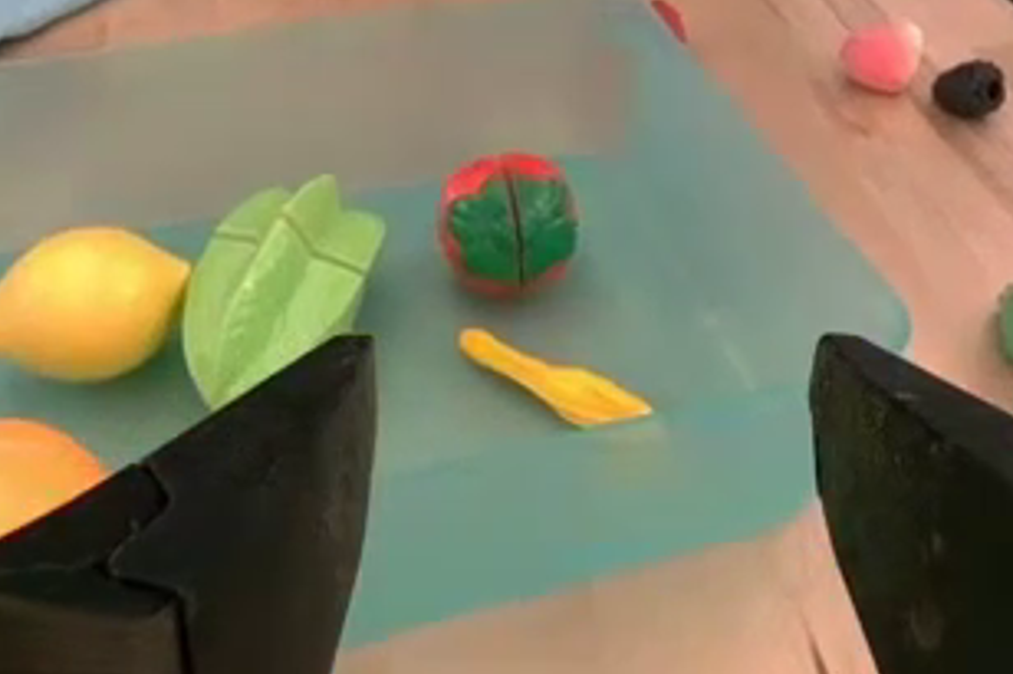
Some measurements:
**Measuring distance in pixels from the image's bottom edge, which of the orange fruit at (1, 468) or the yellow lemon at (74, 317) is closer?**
The orange fruit.

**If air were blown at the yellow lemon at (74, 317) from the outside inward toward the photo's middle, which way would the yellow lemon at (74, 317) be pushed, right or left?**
Right.

